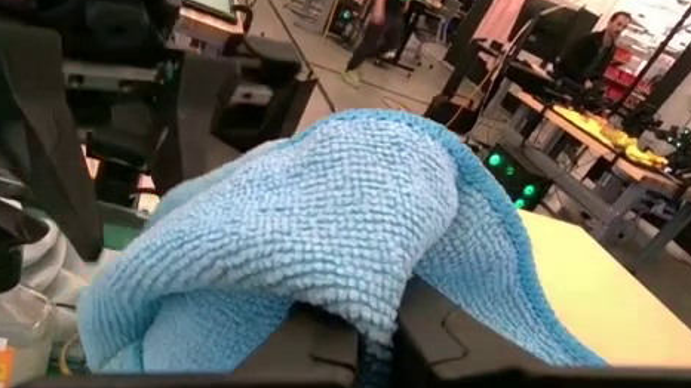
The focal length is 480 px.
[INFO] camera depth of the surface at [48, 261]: 0.425 metres.
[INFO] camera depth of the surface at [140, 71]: 0.194 metres.
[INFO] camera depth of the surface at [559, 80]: 4.374 metres.
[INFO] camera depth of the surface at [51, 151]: 0.152 metres.
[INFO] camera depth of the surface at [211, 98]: 0.198 metres.
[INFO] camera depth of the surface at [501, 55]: 4.515 metres.
